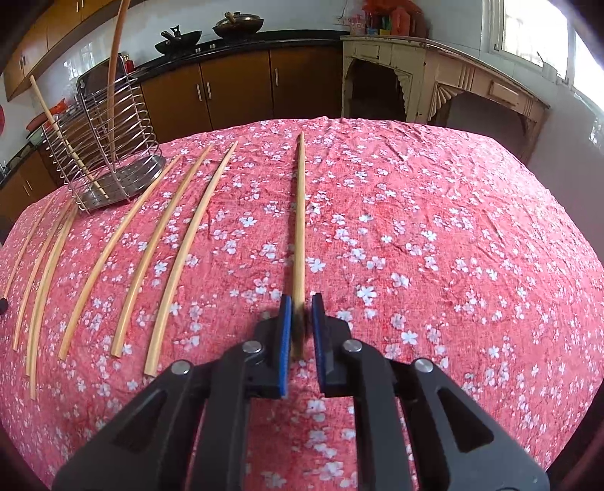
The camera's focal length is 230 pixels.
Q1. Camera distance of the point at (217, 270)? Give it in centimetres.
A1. About 14.5 cm.

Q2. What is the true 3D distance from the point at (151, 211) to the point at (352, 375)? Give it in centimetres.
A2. About 21.5 cm.

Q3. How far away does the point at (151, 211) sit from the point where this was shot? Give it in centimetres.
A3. About 18.8 cm.

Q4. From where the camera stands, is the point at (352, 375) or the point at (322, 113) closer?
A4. The point at (352, 375).

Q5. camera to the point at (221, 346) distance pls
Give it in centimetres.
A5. About 11.3 cm.

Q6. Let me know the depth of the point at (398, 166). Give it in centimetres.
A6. About 22.7 cm.

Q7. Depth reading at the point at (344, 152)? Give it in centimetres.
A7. About 24.5 cm.

